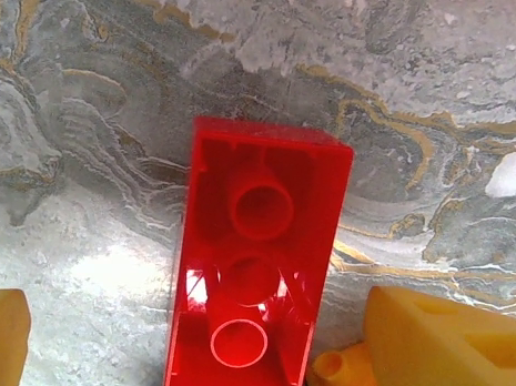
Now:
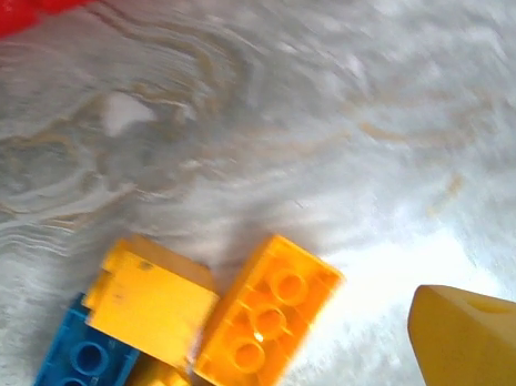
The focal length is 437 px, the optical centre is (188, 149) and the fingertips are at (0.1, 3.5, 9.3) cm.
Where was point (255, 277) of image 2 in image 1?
out of view
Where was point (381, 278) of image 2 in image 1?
out of view
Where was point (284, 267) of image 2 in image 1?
out of view
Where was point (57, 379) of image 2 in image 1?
out of view
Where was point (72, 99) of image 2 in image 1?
[484, 101]
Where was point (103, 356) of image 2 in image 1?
out of view
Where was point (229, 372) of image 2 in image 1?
out of view
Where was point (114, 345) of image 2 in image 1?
out of view
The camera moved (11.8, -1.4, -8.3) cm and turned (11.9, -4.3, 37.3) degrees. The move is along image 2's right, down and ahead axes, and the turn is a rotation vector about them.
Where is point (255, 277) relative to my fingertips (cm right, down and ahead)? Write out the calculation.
Same point in image 1: out of view, so can't triangulate
Depth by eye: about 17.1 cm
Right of the camera = (x - centre x) * depth / focal length = (255 - 188) * 17.1 / 437 = 2.6 cm
Down from the camera = (y - centre y) * depth / focal length = (277 - 149) * 17.1 / 437 = 5.0 cm
Offset = (right, down, depth) - fingertips = (2.6, 5.0, 17.1) - (0.1, 3.5, 9.3) = (2.5, 1.5, 7.8) cm
If I closed now, would that point be between the fingertips? no
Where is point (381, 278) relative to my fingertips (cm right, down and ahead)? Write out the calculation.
Same point in image 1: out of view, so can't triangulate
Depth by eye: about 19.5 cm
Right of the camera = (x - centre x) * depth / focal length = (381 - 188) * 19.5 / 437 = 8.6 cm
Down from the camera = (y - centre y) * depth / focal length = (278 - 149) * 19.5 / 437 = 5.8 cm
Offset = (right, down, depth) - fingertips = (8.6, 5.8, 19.5) - (0.1, 3.5, 9.3) = (8.5, 2.3, 10.2) cm
If I closed now, would that point be between the fingertips? no
